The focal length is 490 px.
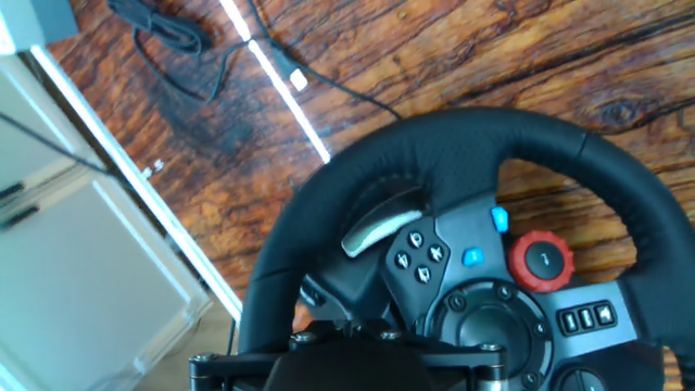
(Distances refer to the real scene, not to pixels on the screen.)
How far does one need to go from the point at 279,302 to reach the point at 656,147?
26.8cm

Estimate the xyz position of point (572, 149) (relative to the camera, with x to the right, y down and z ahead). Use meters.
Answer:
(0.130, -0.031, 0.289)

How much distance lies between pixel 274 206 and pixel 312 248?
25.1 cm

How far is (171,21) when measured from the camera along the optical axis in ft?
1.398

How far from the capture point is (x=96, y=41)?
19.83 inches

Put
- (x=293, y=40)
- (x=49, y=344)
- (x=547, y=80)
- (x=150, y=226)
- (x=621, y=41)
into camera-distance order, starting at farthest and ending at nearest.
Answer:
1. (x=150, y=226)
2. (x=49, y=344)
3. (x=293, y=40)
4. (x=547, y=80)
5. (x=621, y=41)

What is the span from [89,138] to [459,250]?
2.038 metres

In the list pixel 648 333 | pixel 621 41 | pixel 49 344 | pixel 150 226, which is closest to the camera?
pixel 648 333

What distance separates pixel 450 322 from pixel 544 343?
2.14 inches

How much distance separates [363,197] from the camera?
0.950 feet

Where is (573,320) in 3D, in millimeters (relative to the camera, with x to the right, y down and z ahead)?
(126, 67, 280)

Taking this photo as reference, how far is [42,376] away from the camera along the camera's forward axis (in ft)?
5.228

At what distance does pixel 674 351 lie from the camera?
27.2 centimetres

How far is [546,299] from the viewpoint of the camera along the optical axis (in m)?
0.285

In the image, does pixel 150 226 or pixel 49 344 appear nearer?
pixel 49 344

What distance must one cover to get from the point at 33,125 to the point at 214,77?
5.588ft

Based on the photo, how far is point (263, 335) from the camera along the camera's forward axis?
0.856 feet

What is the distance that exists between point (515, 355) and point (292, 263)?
135 mm

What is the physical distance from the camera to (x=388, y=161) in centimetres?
28.2

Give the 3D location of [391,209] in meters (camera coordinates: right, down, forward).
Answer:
(0.024, 0.004, 0.302)

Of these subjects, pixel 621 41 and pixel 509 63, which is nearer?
pixel 621 41

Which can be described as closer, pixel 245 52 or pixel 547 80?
pixel 547 80

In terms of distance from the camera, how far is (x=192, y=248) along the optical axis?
625 mm
